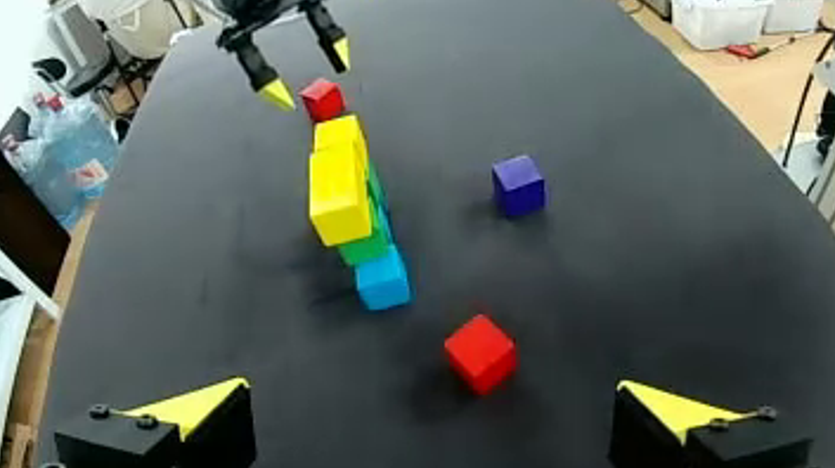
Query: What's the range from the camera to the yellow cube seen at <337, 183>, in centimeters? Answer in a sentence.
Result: From where the picture was taken, the yellow cube seen at <337, 183> is about 30.3 cm away.
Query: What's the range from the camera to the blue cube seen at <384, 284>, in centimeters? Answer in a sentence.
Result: From where the picture was taken, the blue cube seen at <384, 284> is about 32.2 cm away.
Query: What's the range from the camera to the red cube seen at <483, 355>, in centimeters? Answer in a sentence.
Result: From where the picture was taken, the red cube seen at <483, 355> is about 27.2 cm away.
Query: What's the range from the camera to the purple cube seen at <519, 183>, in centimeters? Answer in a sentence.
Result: From where the picture was taken, the purple cube seen at <519, 183> is about 35.6 cm away.
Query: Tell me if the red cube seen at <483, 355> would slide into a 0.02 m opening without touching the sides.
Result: Nope
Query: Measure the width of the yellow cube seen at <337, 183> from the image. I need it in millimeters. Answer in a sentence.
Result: For the yellow cube seen at <337, 183>, the width is 35 mm.
